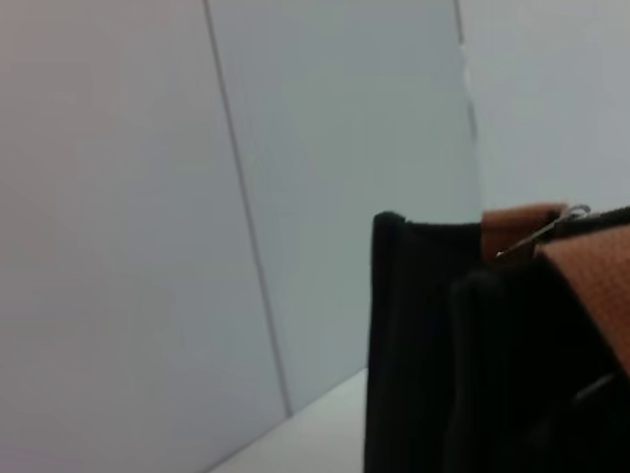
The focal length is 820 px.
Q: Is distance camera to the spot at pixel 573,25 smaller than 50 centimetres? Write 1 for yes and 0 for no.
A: 0
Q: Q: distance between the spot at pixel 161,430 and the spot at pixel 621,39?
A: 59.8 centimetres
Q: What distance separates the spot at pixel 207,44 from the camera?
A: 60.1 centimetres
